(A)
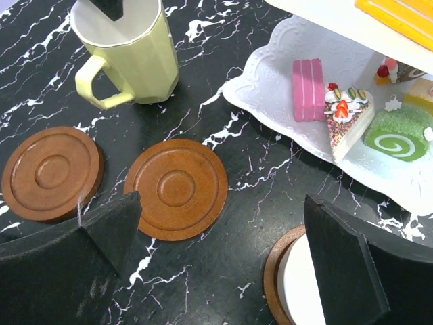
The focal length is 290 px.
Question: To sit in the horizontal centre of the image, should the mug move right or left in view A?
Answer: right

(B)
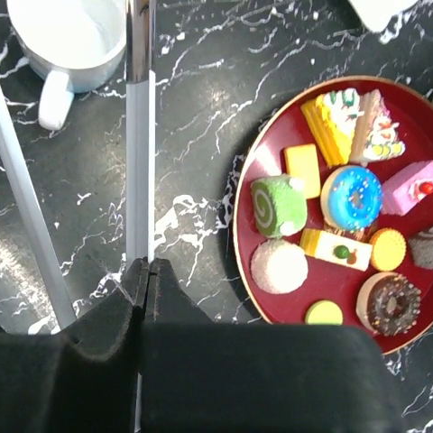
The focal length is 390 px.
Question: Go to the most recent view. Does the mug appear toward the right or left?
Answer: left

